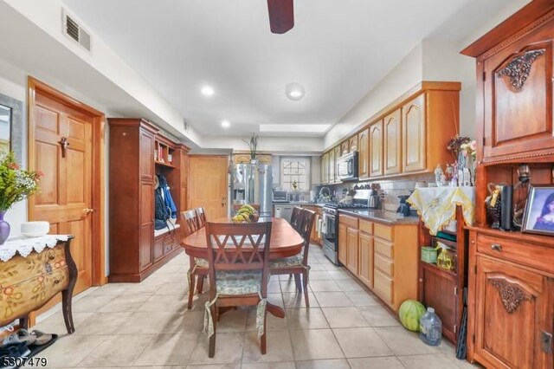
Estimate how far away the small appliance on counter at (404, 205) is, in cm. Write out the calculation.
Endpoints: (403, 195), (403, 216)
True size ≈ 24.2 cm
Apparent size = 216 − 195 = 21 px
Focal length ≈ 250 px
Depth = focal length × true size / apparent size = 250 × 24.2 / 21 = 288.1 cm
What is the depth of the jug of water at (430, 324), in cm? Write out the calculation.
Endpoints: (430, 307), (430, 345)
True size ≈ 29.4 cm
Apparent size = 345 − 307 = 38 px
Depth = focal length × true size / apparent size = 250 × 29.4 / 38 = 193.4 cm
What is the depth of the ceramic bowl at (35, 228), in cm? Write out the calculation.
Endpoints: (20, 229), (49, 228)
True size ≈ 21.6 cm
Apparent size = √((49 − 20)² + (229 − 228)²) = 29 px
Depth = focal length × true size / apparent size = 250 × 21.6 / 29 = 186.2 cm
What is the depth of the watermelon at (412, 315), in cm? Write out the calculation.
Endpoints: (412, 299), (412, 331)
True size ≈ 27.0 cm
Apparent size = 331 − 299 = 32 px
Depth = focal length × true size / apparent size = 250 × 27.0 / 32 = 210.9 cm
